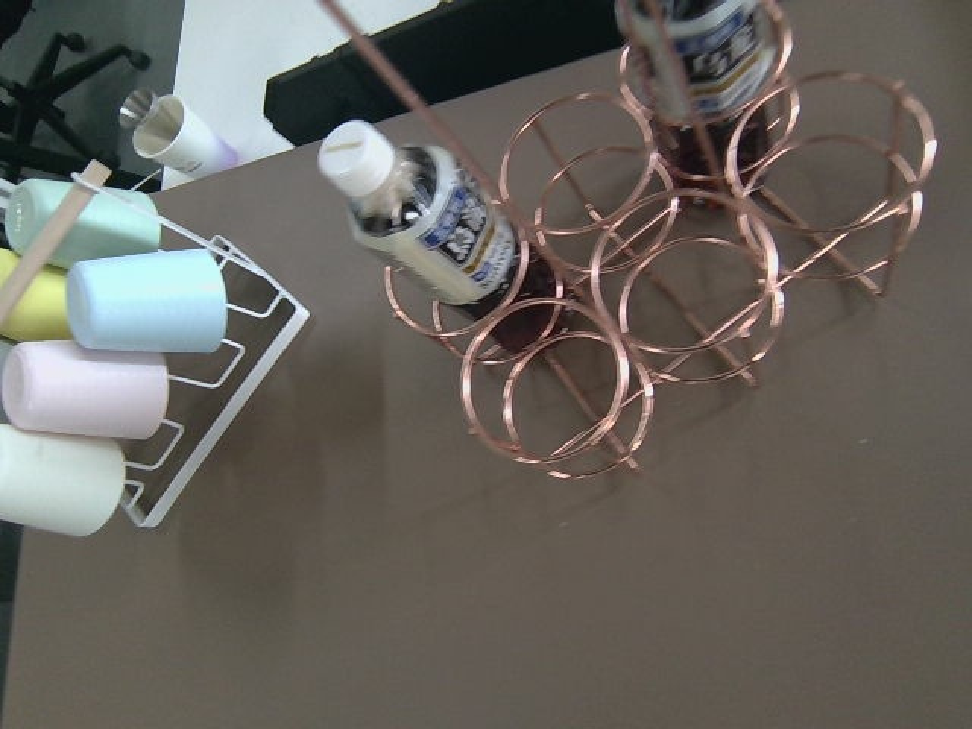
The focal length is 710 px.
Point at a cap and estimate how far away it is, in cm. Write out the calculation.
Pixel: (356, 158)
Edges: (331, 132), (382, 183)
Apparent size = √((382 − 331)² + (183 − 132)²) = 72 px
Actual size ≈ 3.2 cm
Distance = focal length × actual size ÷ apparent size = 710 × 3.2 ÷ 72 = 31.6 cm
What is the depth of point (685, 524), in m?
0.42
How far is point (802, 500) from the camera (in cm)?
39.7
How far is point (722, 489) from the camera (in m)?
0.42
